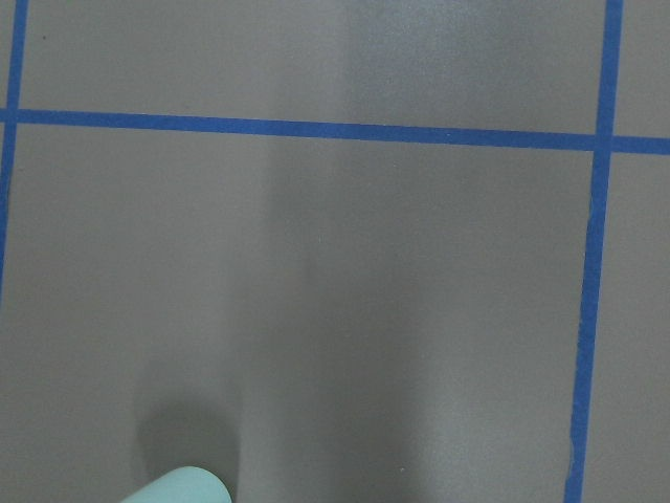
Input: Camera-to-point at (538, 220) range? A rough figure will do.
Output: 298 millimetres.
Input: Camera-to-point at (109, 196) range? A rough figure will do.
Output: 337 millimetres.
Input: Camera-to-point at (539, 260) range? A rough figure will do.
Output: 298 millimetres.
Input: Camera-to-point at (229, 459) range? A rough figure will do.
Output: 323 millimetres.
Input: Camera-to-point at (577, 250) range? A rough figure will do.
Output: 295 millimetres.
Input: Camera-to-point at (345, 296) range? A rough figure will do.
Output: 314 millimetres.
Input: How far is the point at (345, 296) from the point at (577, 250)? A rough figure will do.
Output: 145 millimetres.
